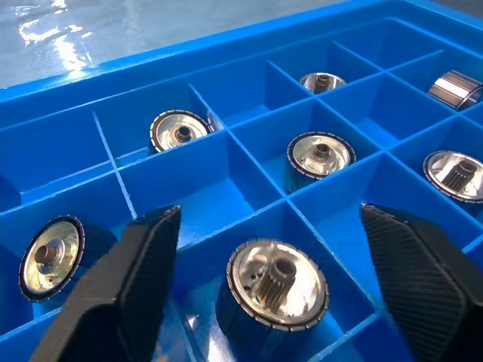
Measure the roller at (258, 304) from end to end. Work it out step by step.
Real size ≈ 4.2 cm
Edge pixels: (227, 336), (308, 255)
Size in pixels = √((308 − 227)² + (336 − 255)²) = 115 px
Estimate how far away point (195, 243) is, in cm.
11.3
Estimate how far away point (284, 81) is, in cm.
19.0
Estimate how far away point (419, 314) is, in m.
0.070
